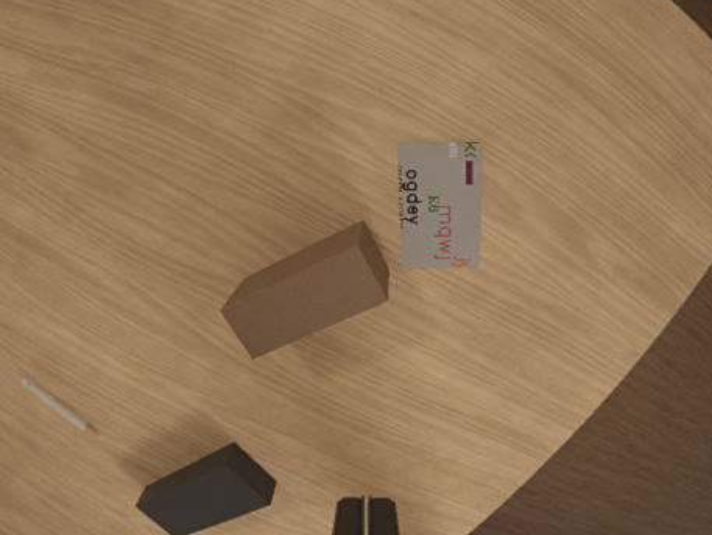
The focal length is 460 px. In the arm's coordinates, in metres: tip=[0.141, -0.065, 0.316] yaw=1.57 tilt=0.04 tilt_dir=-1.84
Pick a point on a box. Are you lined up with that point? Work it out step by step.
Box: at (309, 290)
Spot straight below the gripper: (386, 226)
Error right in the image ≈ -0.043 m
Error up in the image ≈ -0.025 m
Image right, in the arm's axes = (cos(yaw), sin(yaw)) = (cos(1.57), sin(1.57)) = (0.001, 1.000)
Image up, in the arm's axes = (-sin(yaw), cos(yaw)) = (-1.000, 0.001)
Move = error right × image right + error up × image up = -0.043 × (0.001, 1.000) + (-0.025) × (-1.000, 0.001) = (0.025, -0.043) m
New position = tip + move = (0.141, -0.065) + (0.025, -0.043) = (0.166, -0.108) m
Length of the move = √(0.025² + (-0.043)²) = 0.050 m
Lined up (within 0.02 m)? 0.050 ≥ 0.02, so no
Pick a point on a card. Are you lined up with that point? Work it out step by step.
Card: at (440, 203)
Spot straight below the gripper: (386, 226)
Error right in the image ≈ 0.035 m
Error up in the image ≈ 0.018 m
Image right, in the arm's axes = (cos(yaw), sin(yaw)) = (cos(1.57), sin(1.57)) = (0.001, 1.000)
Image up, in the arm's axes = (-sin(yaw), cos(yaw)) = (-1.000, 0.001)
Move = error right × image right + error up × image up = 0.035 × (0.001, 1.000) + 0.018 × (-1.000, 0.001) = (-0.018, 0.035) m
New position = tip + move = (0.141, -0.065) + (-0.018, 0.035) = (0.123, -0.030) m
Length of the move = √((-0.018)² + 0.035²) = 0.039 m
Lined up (within 0.02 m)? 0.039 ≥ 0.02, so no
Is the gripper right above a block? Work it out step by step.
Block: at (207, 492)
Spot straight below the gripper: (386, 226)
Error right in the image ≈ -0.157 m
Error up in the image ≈ -0.244 m
Image right, in the arm's axes = (cos(yaw), sin(yaw)) = (cos(1.57), sin(1.57)) = (0.001, 1.000)
Image up, in the arm's axes = (-sin(yaw), cos(yaw)) = (-1.000, 0.001)
Move = error right × image right + error up × image up = -0.157 × (0.001, 1.000) + (-0.244) × (-1.000, 0.001) = (0.244, -0.157) m
New position = tip + move = (0.141, -0.065) + (0.244, -0.157) = (0.385, -0.222) m
Length of the move = √(0.244² + (-0.157)²) = 0.290 m
Lined up (within 0.02 m)? 0.290 ≥ 0.02, so no
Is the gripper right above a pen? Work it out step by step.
Pen: at (58, 406)
Spot straight below the gripper: (386, 226)
Error right in the image ≈ -0.326 m
Error up in the image ≈ -0.183 m
Image right, in the arm's axes = (cos(yaw), sin(yaw)) = (cos(1.57), sin(1.57)) = (0.001, 1.000)
Image up, in the arm's axes = (-sin(yaw), cos(yaw)) = (-1.000, 0.001)
Move = error right × image right + error up × image up = -0.326 × (0.001, 1.000) + (-0.183) × (-1.000, 0.001) = (0.183, -0.326) m
New position = tip + move = (0.141, -0.065) + (0.183, -0.326) = (0.324, -0.391) m
Length of the move = √(0.183² + (-0.326)²) = 0.374 m
Lined up (within 0.02 m)? 0.374 ≥ 0.02, so no
